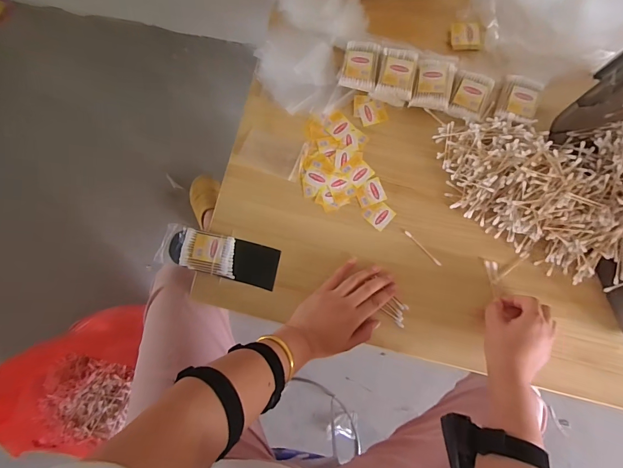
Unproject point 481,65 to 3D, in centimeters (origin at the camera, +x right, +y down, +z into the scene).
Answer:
(27.1, -26.7, 57.4)

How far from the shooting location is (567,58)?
0.561 m

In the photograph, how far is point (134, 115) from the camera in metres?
1.075

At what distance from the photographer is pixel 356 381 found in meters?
1.000

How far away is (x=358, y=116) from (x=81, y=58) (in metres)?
0.832

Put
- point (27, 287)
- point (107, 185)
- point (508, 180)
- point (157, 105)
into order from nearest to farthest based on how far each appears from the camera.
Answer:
point (508, 180) → point (27, 287) → point (107, 185) → point (157, 105)

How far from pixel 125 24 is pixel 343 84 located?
0.835 meters

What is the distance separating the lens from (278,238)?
0.554m

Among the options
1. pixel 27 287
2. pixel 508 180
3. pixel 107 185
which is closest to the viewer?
pixel 508 180

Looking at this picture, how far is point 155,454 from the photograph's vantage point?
0.263m

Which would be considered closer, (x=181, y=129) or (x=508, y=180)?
(x=508, y=180)

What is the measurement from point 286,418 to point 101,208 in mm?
768

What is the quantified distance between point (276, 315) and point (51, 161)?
2.176ft

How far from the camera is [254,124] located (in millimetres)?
589

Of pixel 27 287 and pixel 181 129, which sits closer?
pixel 27 287

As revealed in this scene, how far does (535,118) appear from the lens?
22.13 inches

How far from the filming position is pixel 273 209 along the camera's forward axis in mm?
560

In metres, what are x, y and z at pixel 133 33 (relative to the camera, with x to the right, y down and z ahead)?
(-0.524, -0.592, 1.056)

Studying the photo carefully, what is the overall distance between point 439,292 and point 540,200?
18.7 cm

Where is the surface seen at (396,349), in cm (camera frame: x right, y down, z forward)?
(12.4, 16.8, 52.1)

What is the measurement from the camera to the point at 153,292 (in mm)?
578

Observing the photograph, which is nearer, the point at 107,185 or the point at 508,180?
the point at 508,180

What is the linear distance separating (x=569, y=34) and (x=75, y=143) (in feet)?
3.403
